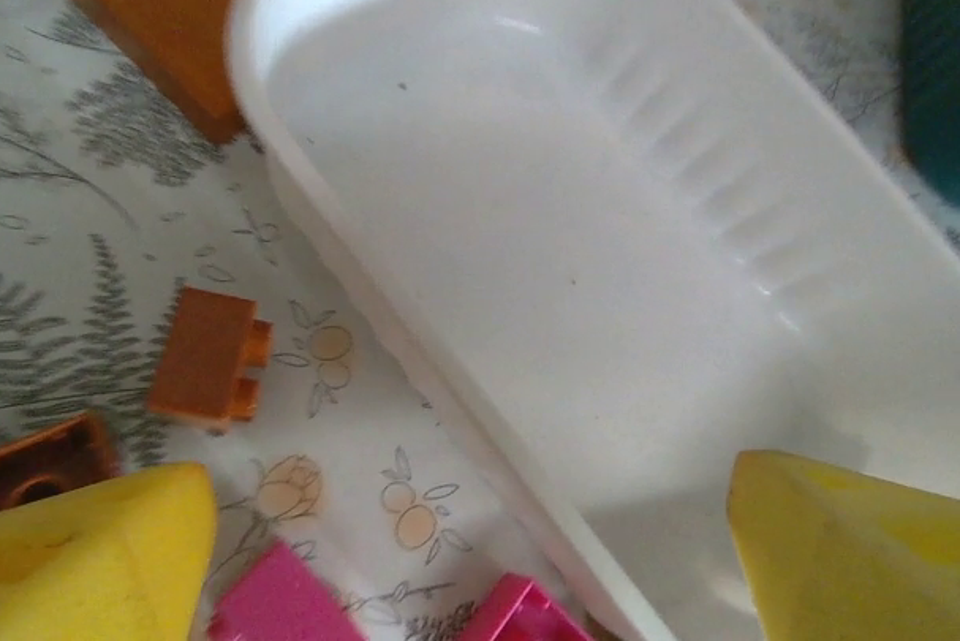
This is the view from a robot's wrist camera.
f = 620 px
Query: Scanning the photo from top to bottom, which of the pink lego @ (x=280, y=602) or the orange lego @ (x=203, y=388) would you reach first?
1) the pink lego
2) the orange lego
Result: 2) the orange lego
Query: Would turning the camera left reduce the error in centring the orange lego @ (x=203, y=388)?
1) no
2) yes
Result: 2) yes
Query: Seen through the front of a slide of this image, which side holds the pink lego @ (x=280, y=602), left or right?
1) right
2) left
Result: 2) left
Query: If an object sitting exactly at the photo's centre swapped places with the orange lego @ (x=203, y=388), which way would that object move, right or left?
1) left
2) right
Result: 1) left
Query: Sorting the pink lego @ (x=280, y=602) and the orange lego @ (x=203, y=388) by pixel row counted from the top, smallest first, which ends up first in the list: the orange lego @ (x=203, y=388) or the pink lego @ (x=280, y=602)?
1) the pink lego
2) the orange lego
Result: 2) the orange lego
